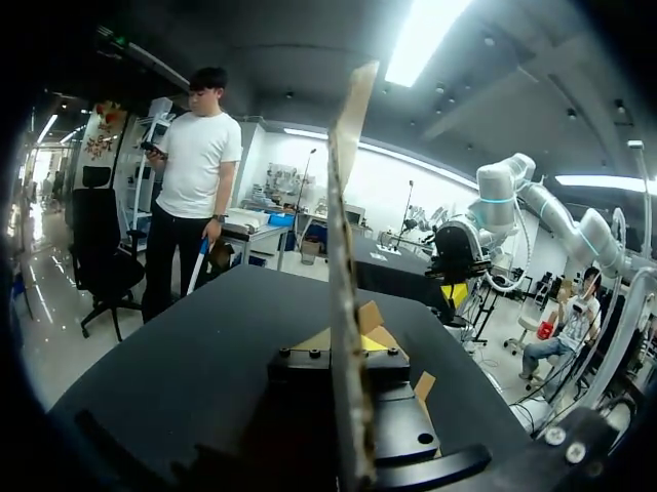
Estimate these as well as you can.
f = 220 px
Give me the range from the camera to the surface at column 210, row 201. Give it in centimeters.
That's 92.7 centimeters.
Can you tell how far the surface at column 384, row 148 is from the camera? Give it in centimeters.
403.5 centimeters from the camera.
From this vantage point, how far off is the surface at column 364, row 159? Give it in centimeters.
Roughly 424.7 centimeters from the viewpoint.
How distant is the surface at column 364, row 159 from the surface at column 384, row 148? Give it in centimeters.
It's about 48.8 centimeters.
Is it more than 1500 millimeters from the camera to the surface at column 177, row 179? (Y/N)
N
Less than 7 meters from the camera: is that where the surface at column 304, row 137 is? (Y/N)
Y
